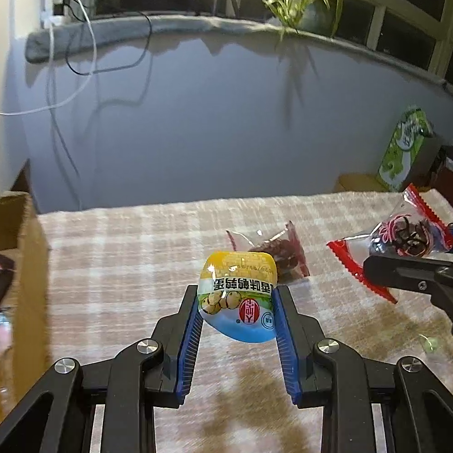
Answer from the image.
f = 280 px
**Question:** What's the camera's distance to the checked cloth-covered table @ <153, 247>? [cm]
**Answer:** 26 centimeters

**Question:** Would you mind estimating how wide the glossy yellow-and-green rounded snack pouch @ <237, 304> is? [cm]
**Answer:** 3 centimeters

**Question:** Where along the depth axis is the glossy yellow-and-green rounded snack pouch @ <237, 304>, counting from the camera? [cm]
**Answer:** 11 centimeters

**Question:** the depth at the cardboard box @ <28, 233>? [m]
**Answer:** 0.17 meters

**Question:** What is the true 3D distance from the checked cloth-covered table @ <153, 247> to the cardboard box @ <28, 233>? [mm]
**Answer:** 120 millimeters

